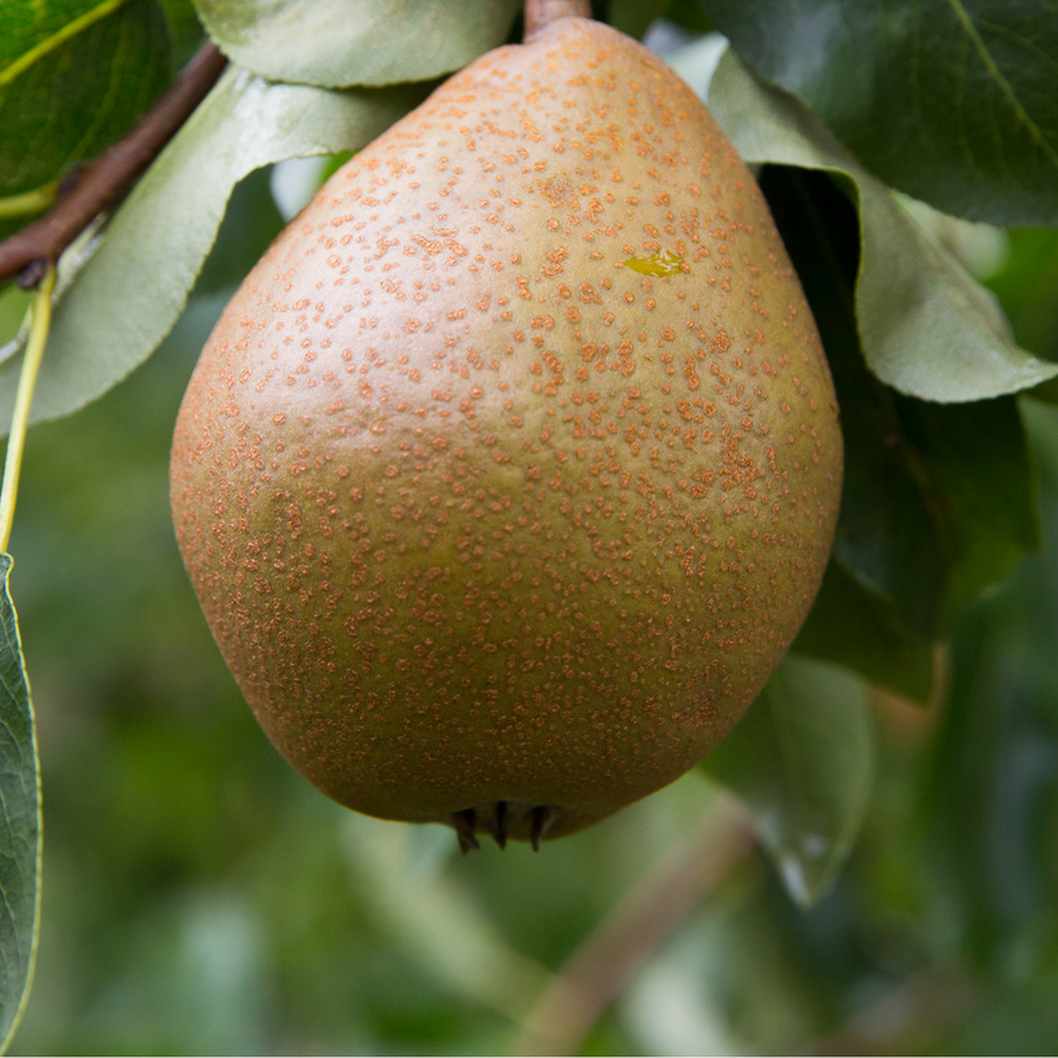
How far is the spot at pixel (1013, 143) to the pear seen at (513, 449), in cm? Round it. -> roughly 7 cm
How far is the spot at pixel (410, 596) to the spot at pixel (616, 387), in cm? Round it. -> roughly 3 cm
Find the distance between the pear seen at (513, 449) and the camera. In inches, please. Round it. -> roughly 8 in
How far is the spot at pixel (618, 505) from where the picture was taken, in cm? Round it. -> roughly 21 cm
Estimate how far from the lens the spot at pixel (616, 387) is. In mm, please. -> roughly 215 mm
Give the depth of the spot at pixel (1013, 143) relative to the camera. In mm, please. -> roughly 254 mm
